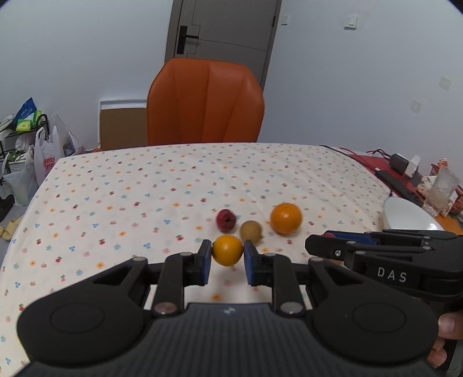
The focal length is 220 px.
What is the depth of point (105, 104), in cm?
138.4
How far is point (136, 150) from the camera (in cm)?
37.7
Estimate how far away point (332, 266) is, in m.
0.088
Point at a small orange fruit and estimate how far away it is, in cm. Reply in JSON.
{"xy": [285, 216], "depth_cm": 24.8}
